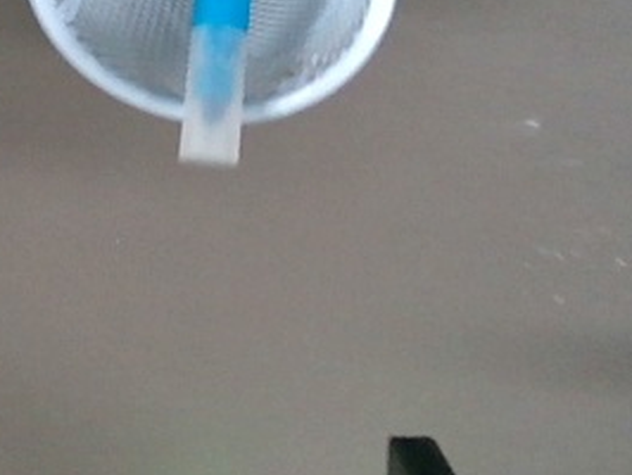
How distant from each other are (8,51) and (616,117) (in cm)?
23.6

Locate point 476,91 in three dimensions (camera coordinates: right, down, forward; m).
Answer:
(0.059, -0.055, 0.356)

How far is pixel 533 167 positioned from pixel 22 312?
10.65 inches

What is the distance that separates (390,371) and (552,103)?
18.3cm

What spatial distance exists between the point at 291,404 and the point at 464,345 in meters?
0.11

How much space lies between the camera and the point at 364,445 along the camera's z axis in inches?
21.33

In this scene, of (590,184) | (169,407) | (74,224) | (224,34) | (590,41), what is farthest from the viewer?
(169,407)

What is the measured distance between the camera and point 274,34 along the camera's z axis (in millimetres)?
269

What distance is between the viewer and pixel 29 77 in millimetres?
364

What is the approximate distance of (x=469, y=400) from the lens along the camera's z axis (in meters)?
0.50

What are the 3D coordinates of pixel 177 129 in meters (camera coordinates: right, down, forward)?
(-0.058, -0.045, 0.380)

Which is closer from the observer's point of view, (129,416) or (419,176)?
(419,176)

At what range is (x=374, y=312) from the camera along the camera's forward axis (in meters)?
0.46

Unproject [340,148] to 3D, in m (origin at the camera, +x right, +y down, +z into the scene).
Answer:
(0.009, -0.037, 0.381)

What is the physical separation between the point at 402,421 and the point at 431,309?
9.7 centimetres

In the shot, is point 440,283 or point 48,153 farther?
point 440,283

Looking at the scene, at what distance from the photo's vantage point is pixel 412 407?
0.51 m

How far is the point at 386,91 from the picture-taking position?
0.36 metres

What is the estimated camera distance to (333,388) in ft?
1.65

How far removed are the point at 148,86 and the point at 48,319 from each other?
0.895 ft

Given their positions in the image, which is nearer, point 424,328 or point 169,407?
point 424,328

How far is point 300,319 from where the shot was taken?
1.523ft

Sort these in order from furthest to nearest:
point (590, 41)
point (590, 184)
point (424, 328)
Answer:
1. point (424, 328)
2. point (590, 184)
3. point (590, 41)
